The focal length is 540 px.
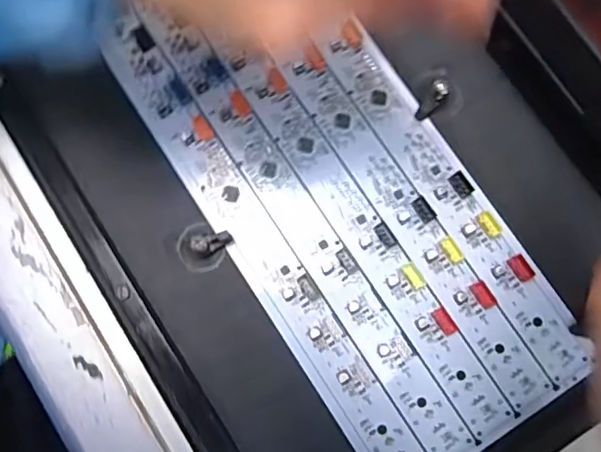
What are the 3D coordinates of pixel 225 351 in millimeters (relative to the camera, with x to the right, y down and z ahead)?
(-36, 60, 256)

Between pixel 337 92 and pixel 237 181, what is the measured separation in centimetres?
6.8

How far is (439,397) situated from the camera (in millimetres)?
252

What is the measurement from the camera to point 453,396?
0.827ft

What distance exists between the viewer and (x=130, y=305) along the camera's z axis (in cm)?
24.9

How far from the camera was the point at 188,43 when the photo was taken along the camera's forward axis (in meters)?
0.28

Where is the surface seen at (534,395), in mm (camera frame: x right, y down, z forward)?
(109, 79, 252)

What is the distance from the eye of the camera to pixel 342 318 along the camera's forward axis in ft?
0.84

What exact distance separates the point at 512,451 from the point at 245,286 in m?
0.14

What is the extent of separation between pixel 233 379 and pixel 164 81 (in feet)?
0.50

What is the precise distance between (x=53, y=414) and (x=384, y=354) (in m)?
0.15

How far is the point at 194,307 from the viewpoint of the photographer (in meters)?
0.26

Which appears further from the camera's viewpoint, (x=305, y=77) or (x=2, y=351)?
(x=2, y=351)

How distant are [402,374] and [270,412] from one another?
65 mm

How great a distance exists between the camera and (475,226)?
0.857 ft

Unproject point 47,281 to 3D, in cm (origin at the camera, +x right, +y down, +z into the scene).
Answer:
(-11.9, 2.6, 25.1)

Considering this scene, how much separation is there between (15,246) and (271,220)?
0.12 metres

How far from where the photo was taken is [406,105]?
27.0 centimetres

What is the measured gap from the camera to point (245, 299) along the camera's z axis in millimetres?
260

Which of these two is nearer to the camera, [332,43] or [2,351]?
[332,43]
